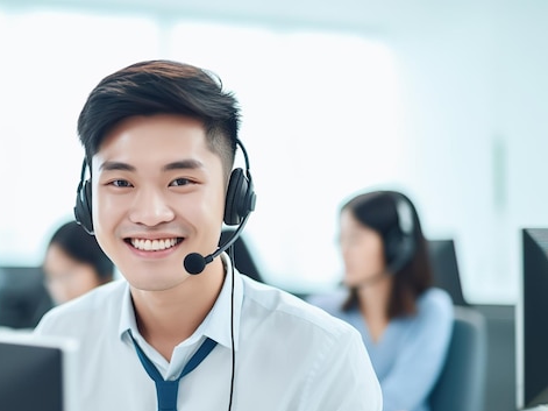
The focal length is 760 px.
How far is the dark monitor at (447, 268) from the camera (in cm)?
255.9
